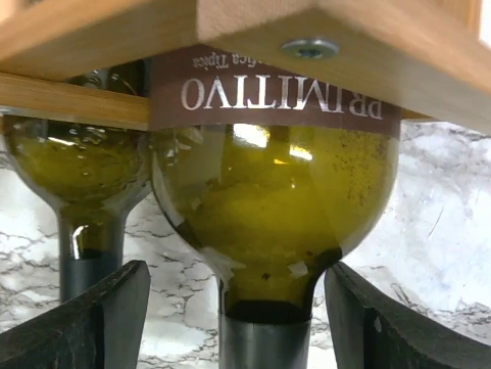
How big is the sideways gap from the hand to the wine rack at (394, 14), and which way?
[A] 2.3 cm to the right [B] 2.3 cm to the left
[A] 2.3 cm to the right
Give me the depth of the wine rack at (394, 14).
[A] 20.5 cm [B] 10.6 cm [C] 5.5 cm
[C] 5.5 cm
